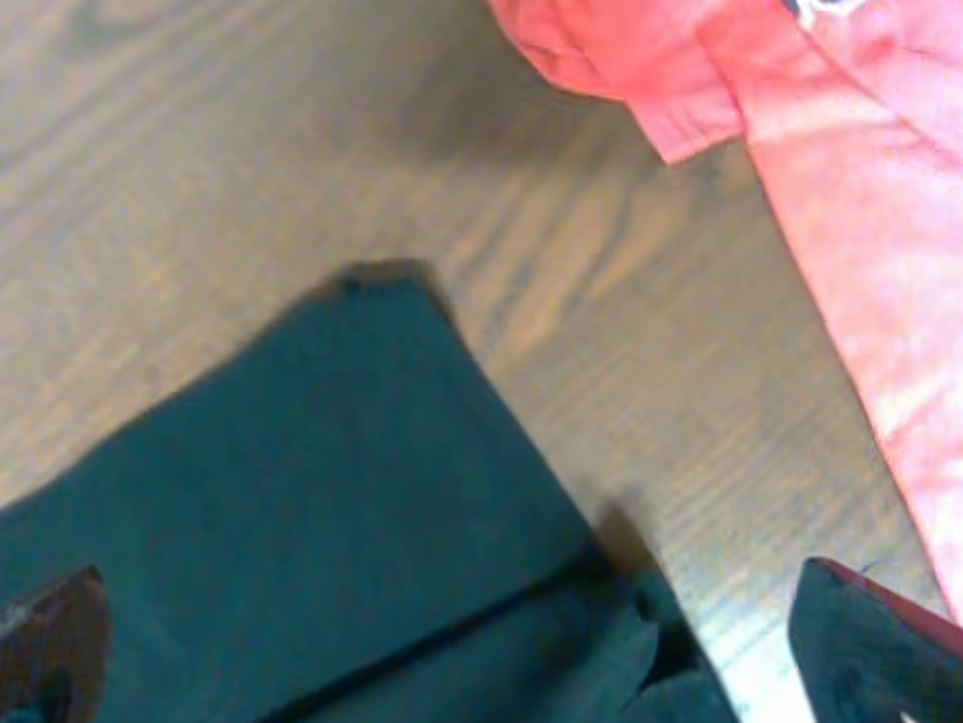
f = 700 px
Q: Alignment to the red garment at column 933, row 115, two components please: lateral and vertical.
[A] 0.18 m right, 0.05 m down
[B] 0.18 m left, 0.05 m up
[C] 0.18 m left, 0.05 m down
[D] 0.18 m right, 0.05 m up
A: D
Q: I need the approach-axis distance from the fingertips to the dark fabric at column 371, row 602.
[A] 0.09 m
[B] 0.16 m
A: B
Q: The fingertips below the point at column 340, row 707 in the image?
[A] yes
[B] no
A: B
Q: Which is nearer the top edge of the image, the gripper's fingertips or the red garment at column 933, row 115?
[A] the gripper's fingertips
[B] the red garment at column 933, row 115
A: B
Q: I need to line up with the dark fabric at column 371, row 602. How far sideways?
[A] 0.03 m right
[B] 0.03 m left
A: B
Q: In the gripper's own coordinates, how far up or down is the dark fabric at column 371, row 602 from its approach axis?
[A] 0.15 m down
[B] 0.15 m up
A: A
